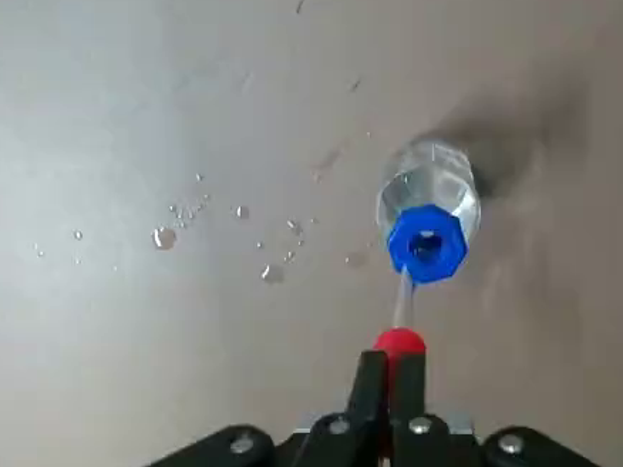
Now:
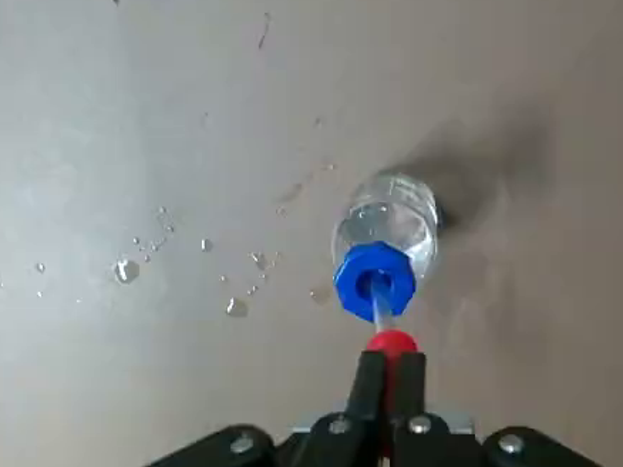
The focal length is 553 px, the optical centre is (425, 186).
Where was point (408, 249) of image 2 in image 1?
[454, 211]
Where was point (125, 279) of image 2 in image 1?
[161, 246]
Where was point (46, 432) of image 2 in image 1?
[85, 396]
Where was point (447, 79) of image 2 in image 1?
[484, 44]
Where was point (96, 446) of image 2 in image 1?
[133, 409]
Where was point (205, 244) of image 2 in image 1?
[241, 211]
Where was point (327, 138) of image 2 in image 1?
[364, 105]
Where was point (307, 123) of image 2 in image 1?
[344, 89]
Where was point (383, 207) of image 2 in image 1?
[426, 172]
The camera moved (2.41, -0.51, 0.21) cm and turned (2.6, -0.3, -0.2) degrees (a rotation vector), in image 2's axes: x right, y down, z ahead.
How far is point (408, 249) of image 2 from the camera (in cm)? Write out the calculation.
In image 1: (454, 211)
Lens distortion: small
Without the rotation = (454, 211) rotated by (-2.6, 0.3, 0.2) degrees = (457, 236)
Disparity in x = 457 − 408 = 49 px
Pixels from centre = 457 − 425 = 32 px
Depth = (focal length × move right − pixels from centre × move ahead) / disparity = (553 × 2.41 − 32 × 0.21) / 49 = (1332.73 − 6.72) / 49 = 1326.01 / 49 = 27.1 cm
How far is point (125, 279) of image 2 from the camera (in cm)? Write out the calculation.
In image 1: (161, 246)
Lens distortion: small
Without the rotation = (161, 246) rotated by (-2.6, 0.3, 0.2) degrees = (163, 270)
Disparity in x = 163 − 125 = 38 px
Pixels from centre = 163 − 425 = -262 px
Depth = (focal length × move right − pixels from centre × move ahead) / disparity = (553 × 2.41 − (-262) × 0.21) / 38 = (1332.73 − (-55.02)) / 38 = 1387.75 / 38 = 36.5 cm
